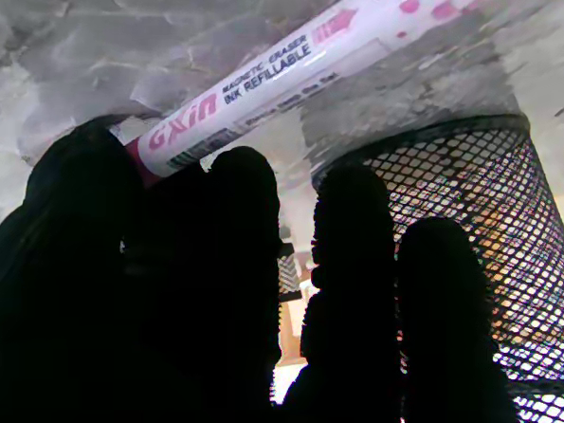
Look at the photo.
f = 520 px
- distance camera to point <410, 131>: 6.9 inches
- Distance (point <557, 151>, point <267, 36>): 8.6 inches
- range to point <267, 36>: 3.7 inches
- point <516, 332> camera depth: 6.6 inches
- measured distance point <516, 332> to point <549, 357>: 0.4 inches
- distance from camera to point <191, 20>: 3.2 inches
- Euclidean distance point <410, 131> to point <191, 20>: 4.3 inches
